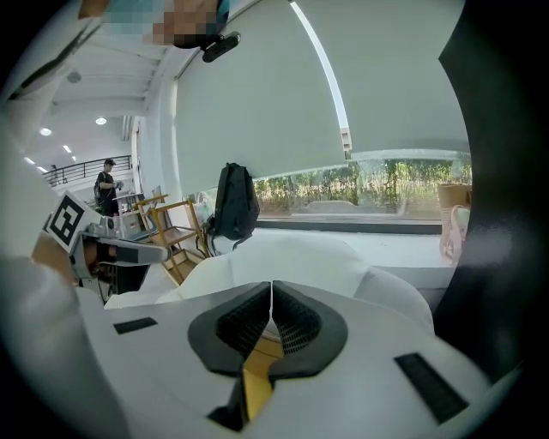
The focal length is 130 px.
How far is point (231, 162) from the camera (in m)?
0.879
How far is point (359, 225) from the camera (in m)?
0.608
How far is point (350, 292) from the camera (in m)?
0.281
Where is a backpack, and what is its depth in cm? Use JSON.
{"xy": [234, 206], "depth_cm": 78.1}
